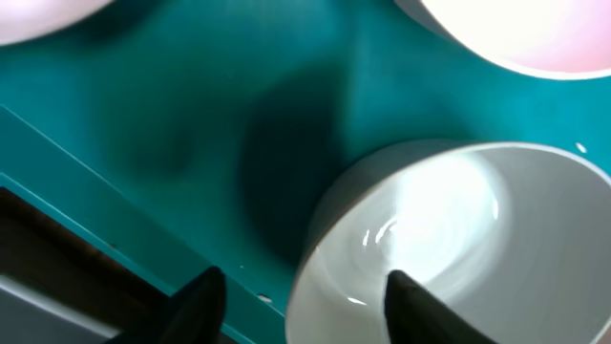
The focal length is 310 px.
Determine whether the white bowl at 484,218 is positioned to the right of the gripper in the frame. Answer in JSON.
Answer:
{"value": true}
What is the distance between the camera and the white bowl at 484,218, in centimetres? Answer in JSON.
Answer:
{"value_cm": 14.3}
